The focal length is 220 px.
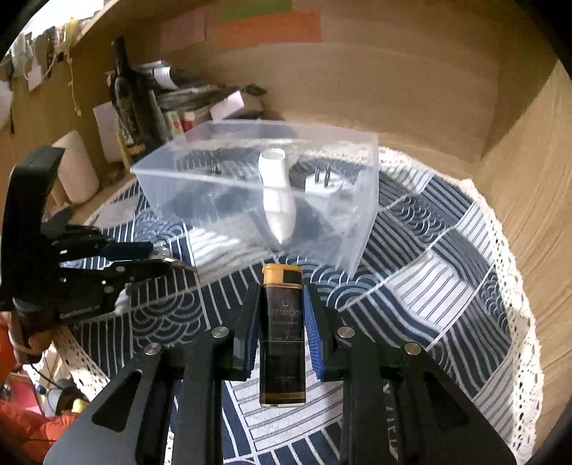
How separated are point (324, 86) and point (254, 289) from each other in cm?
36.3

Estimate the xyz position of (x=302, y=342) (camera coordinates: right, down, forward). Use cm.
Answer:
(1.1, 5.3, 10.2)

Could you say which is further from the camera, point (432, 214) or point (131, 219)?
point (131, 219)

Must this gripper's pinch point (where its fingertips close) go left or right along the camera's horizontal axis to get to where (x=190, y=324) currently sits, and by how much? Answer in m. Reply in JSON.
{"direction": "left", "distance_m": 0.074}

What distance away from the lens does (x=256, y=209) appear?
17.4 cm

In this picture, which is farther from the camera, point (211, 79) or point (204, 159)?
point (211, 79)

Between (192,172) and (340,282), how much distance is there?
27.0cm

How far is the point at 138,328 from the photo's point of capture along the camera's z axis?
0.150 m

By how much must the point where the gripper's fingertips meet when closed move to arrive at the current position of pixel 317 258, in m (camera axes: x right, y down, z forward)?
(0.031, -0.018, 0.062)

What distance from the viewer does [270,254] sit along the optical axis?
20.4cm

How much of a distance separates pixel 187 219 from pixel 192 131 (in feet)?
0.483

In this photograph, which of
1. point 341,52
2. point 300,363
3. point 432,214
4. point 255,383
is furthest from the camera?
point 341,52

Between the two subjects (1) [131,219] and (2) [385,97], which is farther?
(2) [385,97]

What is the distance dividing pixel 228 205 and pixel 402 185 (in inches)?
9.77

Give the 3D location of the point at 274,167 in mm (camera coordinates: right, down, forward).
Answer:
(-8, -82, 251)

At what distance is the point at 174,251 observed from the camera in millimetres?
213

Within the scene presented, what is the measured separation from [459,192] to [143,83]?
55.6cm

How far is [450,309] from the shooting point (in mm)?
138

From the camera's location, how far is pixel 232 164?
335 millimetres

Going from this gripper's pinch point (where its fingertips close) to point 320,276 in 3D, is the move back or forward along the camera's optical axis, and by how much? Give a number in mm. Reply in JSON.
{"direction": "forward", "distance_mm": 58}

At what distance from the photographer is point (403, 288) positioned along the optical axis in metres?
0.170

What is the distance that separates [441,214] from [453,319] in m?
0.157

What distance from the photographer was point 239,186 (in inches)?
6.33

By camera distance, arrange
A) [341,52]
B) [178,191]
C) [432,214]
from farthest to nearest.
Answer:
[341,52], [432,214], [178,191]

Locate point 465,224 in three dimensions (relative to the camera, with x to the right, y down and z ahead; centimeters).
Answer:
(24.6, -1.7, 21.7)

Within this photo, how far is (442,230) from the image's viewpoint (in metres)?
0.212

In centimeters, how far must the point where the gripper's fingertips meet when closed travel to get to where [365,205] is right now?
7.8
